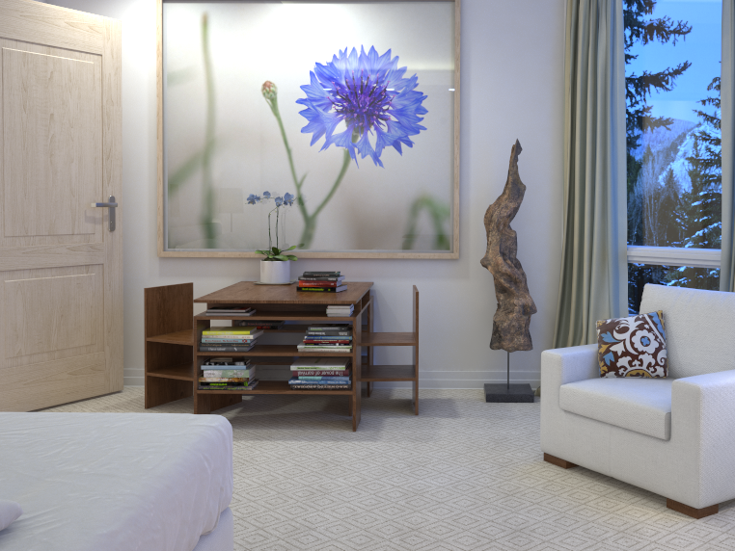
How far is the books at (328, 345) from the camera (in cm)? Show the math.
Opposite edges: (297, 344), (352, 346)
Real size ≈ 25.5 cm
Size in the image = √((352 − 297)² + (346 − 344)²) = 55 px
Focal length ≈ 850 px
Depth = focal length × real size ÷ size in the image = 850 × 25.5 ÷ 55 = 394.1 cm
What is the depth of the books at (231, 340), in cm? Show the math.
Opposite edges: (201, 340), (257, 340)
Real size ≈ 26.2 cm
Size in the image = 257 − 201 = 56 px
Depth = focal length × real size ÷ size in the image = 850 × 26.2 ÷ 56 = 397.7 cm
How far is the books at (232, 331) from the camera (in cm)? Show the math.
Opposite edges: (202, 332), (263, 332)
Real size ≈ 28.5 cm
Size in the image = 263 − 202 = 61 px
Depth = focal length × real size ÷ size in the image = 850 × 28.5 ÷ 61 = 397.1 cm
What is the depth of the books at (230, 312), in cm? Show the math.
Opposite edges: (205, 312), (255, 311)
Real size ≈ 23.2 cm
Size in the image = √((255 − 205)² + (312 − 311)²) = 50 px
Depth = focal length × real size ÷ size in the image = 850 × 23.2 ÷ 50 = 394.4 cm
